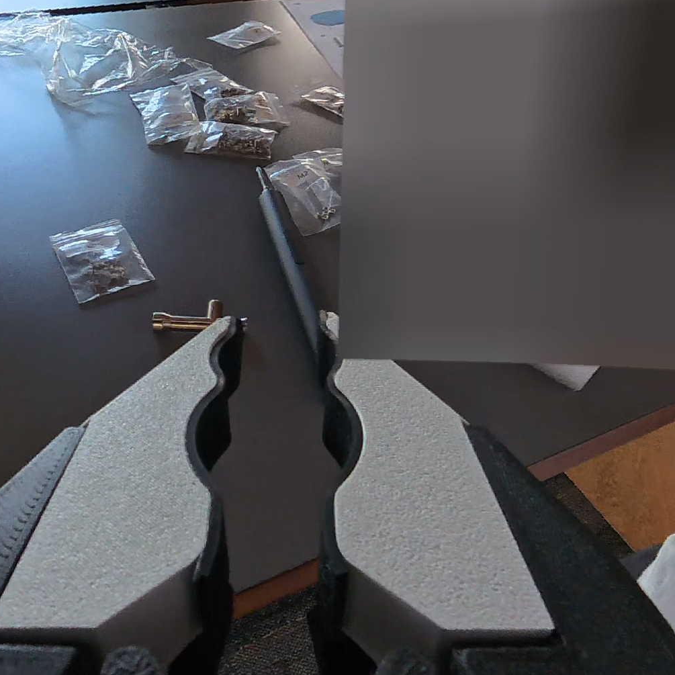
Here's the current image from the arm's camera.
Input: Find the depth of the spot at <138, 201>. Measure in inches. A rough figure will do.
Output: Approximately 13 in.
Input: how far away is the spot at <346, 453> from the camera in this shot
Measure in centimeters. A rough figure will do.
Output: It's about 11 cm away.
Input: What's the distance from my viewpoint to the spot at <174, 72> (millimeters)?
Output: It's 463 mm away.
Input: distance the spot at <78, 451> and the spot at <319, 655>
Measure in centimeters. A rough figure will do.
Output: Approximately 17 cm.
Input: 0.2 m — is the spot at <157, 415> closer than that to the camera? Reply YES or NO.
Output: YES
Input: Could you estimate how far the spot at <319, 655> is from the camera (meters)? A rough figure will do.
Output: 0.21 m or so.
